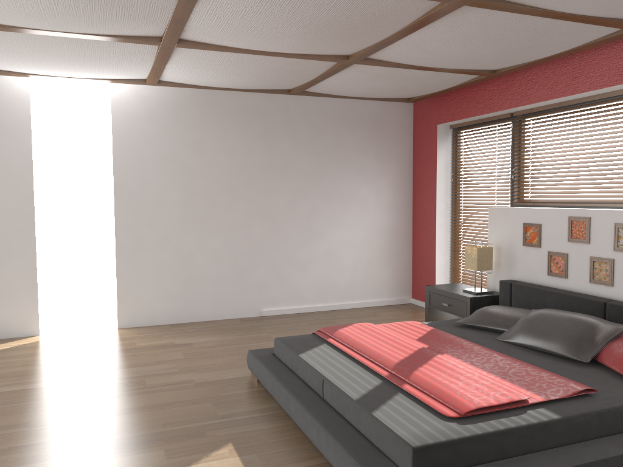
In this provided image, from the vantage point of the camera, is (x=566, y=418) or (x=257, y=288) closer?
(x=566, y=418)

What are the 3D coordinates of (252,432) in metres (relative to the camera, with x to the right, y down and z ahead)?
(-0.33, 1.11, 2.99)

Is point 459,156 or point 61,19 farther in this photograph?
point 459,156

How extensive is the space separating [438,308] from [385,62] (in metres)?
2.33

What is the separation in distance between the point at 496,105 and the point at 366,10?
8.31ft

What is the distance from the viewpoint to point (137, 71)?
4505 millimetres

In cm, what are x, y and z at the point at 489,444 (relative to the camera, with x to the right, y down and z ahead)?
(75, 88, 226)

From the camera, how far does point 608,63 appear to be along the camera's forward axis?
398 cm

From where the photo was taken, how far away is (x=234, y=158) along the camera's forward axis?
5719 millimetres

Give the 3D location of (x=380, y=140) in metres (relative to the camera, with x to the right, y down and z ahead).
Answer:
(0.81, -1.10, 6.33)

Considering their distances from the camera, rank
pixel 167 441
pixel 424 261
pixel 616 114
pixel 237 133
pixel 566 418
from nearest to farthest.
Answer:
pixel 566 418 → pixel 167 441 → pixel 616 114 → pixel 237 133 → pixel 424 261

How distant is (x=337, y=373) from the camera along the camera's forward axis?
3.05 metres

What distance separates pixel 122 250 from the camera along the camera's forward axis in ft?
17.6

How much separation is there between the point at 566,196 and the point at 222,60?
306 centimetres

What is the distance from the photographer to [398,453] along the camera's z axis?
2230 mm

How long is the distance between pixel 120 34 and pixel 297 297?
11.2 ft

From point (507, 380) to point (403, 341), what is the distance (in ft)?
2.68

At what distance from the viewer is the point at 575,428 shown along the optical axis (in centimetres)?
244

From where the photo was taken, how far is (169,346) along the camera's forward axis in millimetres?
4727

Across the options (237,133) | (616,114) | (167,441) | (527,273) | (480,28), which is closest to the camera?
(167,441)

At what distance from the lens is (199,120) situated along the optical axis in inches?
219

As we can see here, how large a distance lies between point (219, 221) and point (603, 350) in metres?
3.78
